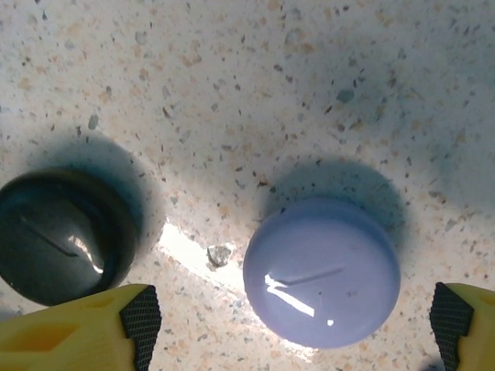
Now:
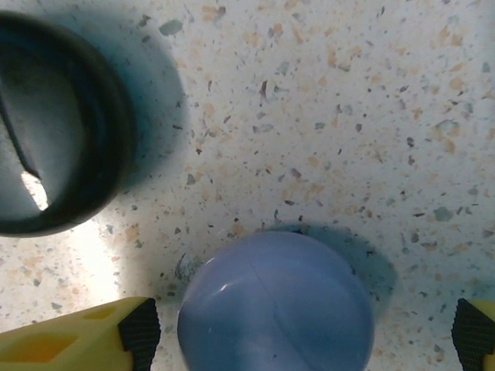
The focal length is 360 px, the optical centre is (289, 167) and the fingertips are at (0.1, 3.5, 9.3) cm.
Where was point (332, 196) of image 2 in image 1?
[260, 144]
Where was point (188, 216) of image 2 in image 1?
[190, 223]
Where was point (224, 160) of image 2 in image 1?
[181, 174]
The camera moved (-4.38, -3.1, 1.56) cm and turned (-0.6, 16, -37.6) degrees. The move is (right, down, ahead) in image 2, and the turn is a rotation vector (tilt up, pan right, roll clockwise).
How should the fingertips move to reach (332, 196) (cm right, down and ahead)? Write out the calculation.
Same point in image 1: (260, 144)
Lens distortion: small
Without the rotation = (260, 144) rotated by (0.6, -16, 37.6) degrees = (184, 92)
Parallax in x = 184 - 332 = -148 px
Pixels from centre = 184 - 289 = -105 px
Depth = (focal length * move right - pixels from centre * move ahead) / parallax = (360 * (-4.38) - (-105) * 1.56) / (-148) = (-1576.8 - (-163.8)) / (-148) = -1413 / (-148) = 9.5 cm
Right of the camera = (x - centre x) * depth / focal length = (332 - 289) * 9.5 / 360 = 1.1 cm
Down from the camera = (y - centre y) * depth / focal length = (196 - 167) * 9.5 / 360 = 0.8 cm
From the fingertips = (right, down, depth) - fingertips = (1.1, 0.8, 9.5) - (0.1, 3.5, 9.3) = (1.0, -2.7, 0.2) cm
If I closed now, would that point be between the fingertips? no
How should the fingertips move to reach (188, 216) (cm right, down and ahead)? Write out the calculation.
Same point in image 1: (190, 223)
Lens distortion: small
Without the rotation = (190, 223) rotated by (0.6, -16, 37.6) degrees = (62, 110)
Parallax in x = 62 - 188 = -126 px
Pixels from centre = 62 - 289 = -227 px
Depth = (focal length * move right - pixels from centre * move ahead) / parallax = (360 * (-4.38) - (-227) * 1.56) / (-126) = (-1576.8 - (-354.12)) / (-126) = -1222.68 / (-126) = 9.7 cm
Right of the camera = (x - centre x) * depth / focal length = (188 - 289) * 9.7 / 360 = -2.7 cm
Down from the camera = (y - centre y) * depth / focal length = (216 - 167) * 9.7 / 360 = 1.3 cm
From the fingertips = (right, down, depth) - fingertips = (-2.7, 1.3, 9.7) - (0.1, 3.5, 9.3) = (-2.8, -2.2, 0.4) cm
If I closed now, would that point be between the fingertips? maybe
